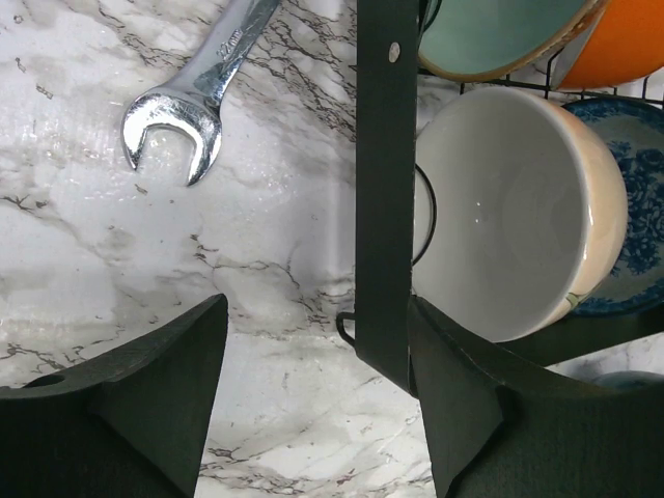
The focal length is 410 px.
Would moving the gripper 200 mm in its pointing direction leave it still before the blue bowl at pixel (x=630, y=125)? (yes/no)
no
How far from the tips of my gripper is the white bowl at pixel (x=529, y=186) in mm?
106 mm
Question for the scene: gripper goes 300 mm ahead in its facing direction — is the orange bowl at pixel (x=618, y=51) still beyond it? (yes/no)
no
